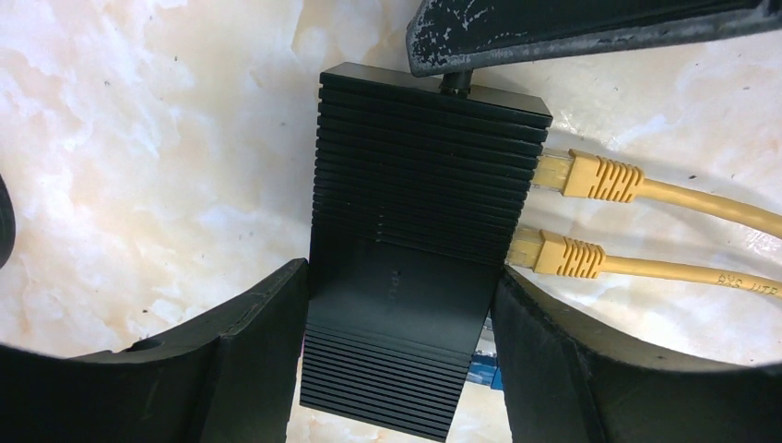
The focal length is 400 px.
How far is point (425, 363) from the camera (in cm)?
15.0
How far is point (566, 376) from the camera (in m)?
0.078
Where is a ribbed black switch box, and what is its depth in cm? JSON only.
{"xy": [427, 154], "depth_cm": 11.5}
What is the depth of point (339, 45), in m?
0.138
